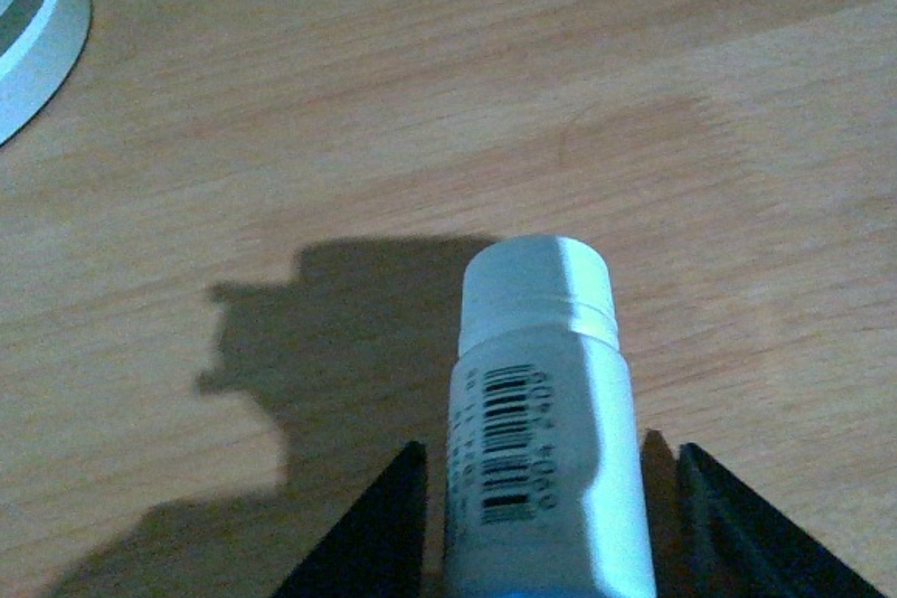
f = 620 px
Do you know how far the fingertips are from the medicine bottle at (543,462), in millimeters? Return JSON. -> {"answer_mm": 17}
